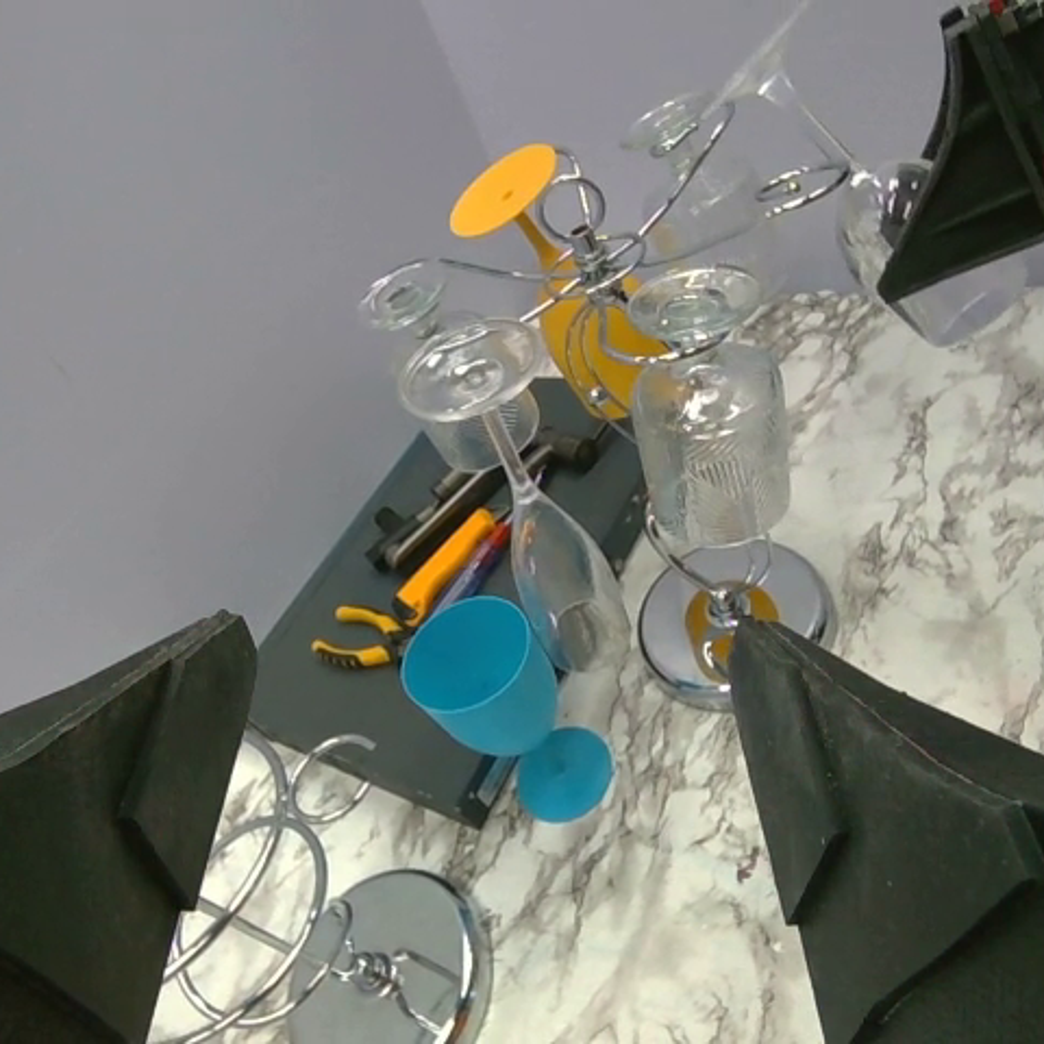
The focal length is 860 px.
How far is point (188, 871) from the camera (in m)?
0.12
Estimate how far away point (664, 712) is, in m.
0.62
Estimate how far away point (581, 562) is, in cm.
47.3
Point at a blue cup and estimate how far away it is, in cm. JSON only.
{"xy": [479, 673], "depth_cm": 56.3}
